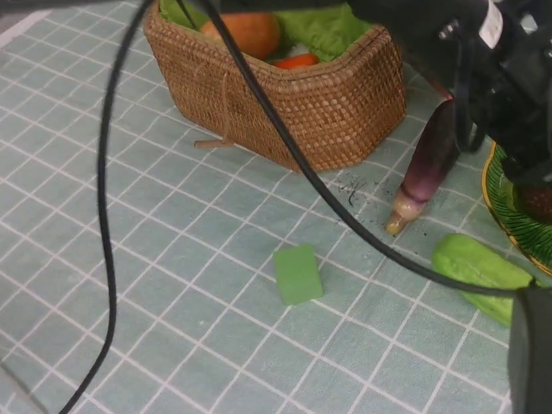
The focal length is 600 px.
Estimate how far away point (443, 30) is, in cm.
34.3
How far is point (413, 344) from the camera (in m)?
0.48
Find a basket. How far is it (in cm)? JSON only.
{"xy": [337, 97], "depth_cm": 54.9}
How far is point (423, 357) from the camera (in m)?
0.47
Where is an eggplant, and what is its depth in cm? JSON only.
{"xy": [437, 152], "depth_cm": 57.6}
